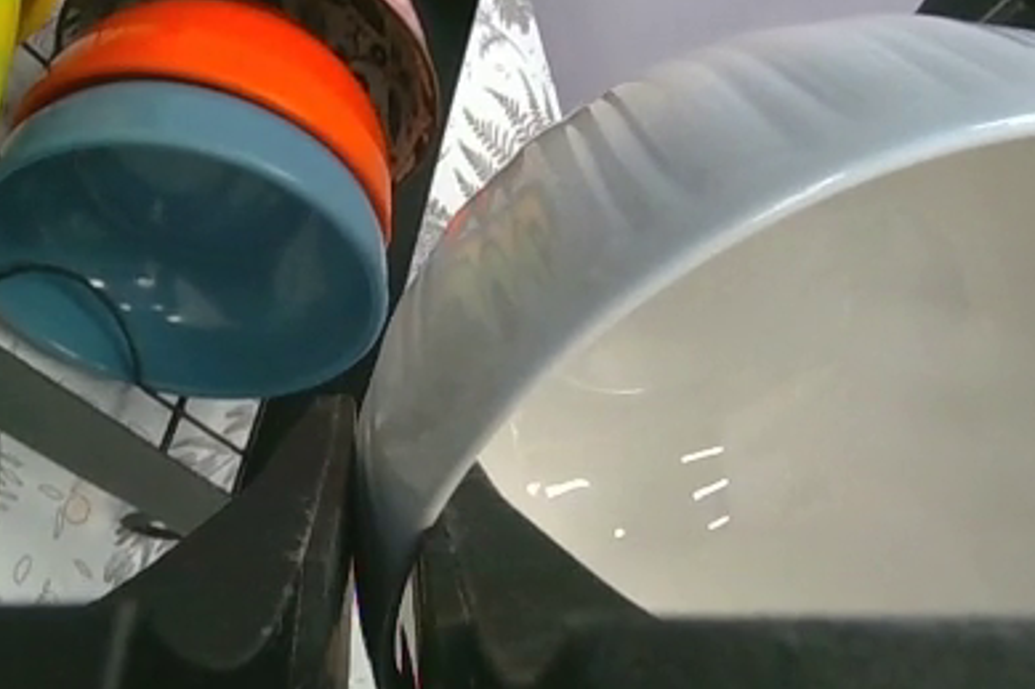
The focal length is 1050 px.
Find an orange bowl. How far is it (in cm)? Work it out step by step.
Location: (219, 43)
Opposite edges: (72, 45), (385, 140)
Span in pixels = √((385 - 72)² + (140 - 45)²) = 327 px
Real span ≈ 8.6 cm
Depth = focal length × real span / span in pixels = 1050 × 8.6 / 327 = 27.6 cm
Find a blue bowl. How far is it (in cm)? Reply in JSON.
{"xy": [160, 230], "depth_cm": 30.6}
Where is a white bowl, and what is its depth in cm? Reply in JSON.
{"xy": [866, 315], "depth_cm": 15.5}
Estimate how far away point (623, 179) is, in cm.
9.9
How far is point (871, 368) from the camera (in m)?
0.16
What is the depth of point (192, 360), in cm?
32.6
